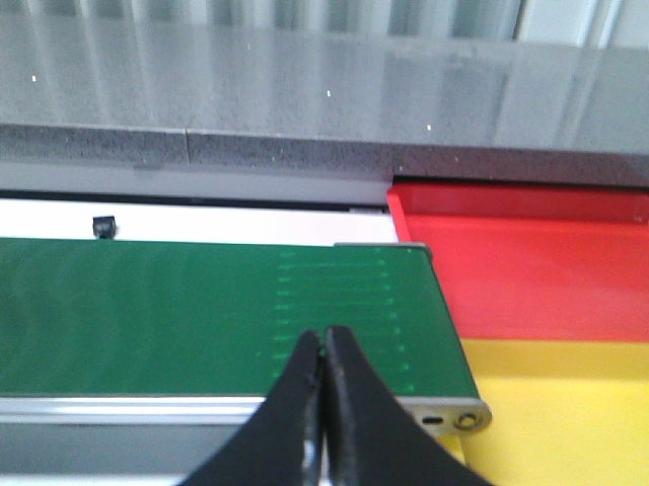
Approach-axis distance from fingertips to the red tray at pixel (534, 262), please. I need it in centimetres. 36.7 cm
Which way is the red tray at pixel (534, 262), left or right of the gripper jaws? right
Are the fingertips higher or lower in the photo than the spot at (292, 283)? lower
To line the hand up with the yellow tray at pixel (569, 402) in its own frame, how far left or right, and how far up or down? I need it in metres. right: 0.172 m / down: 0.169 m
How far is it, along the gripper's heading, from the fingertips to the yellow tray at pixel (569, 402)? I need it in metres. 0.197 m
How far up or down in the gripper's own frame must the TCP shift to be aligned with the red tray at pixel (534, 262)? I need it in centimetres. down: 13.7 cm
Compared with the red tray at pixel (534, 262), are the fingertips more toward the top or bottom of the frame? bottom
